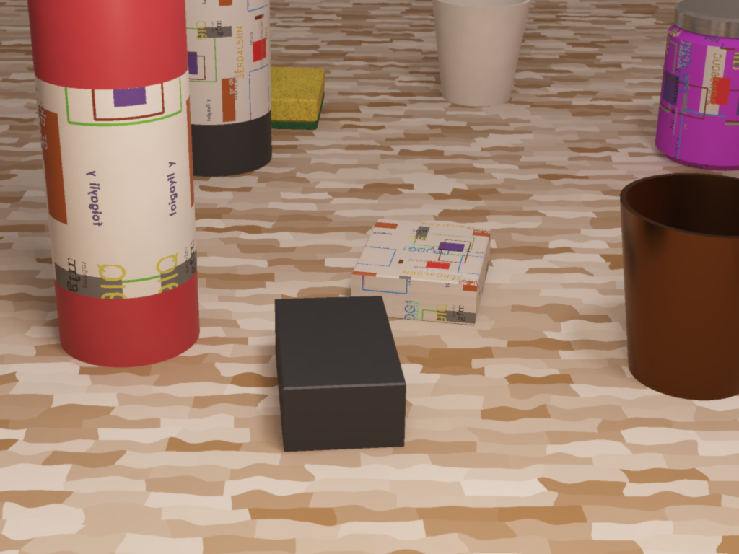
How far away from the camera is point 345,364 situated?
1.950 feet

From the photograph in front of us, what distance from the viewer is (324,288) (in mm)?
754

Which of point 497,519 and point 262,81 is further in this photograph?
point 262,81

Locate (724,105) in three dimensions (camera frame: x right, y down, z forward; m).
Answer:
(0.263, -0.127, 0.932)

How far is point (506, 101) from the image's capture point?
1.118 metres

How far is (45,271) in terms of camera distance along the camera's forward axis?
0.770 m

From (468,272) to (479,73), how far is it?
1.353 ft

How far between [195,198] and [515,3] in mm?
389

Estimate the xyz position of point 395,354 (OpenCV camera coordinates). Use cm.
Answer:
(1.3, 3.7, 60.5)

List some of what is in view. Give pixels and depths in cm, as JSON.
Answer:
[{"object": "cup", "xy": [683, 283], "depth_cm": 60.6}]

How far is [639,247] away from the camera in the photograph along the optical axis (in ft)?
2.022

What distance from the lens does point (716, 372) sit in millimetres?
629

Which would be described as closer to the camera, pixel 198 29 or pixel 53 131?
pixel 53 131

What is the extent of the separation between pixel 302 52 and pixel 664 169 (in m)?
0.447

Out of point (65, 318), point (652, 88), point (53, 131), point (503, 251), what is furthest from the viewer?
point (652, 88)

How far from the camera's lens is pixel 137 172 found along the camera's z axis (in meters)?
0.619

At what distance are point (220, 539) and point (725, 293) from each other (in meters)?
0.266

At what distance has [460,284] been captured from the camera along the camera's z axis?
27.63 inches
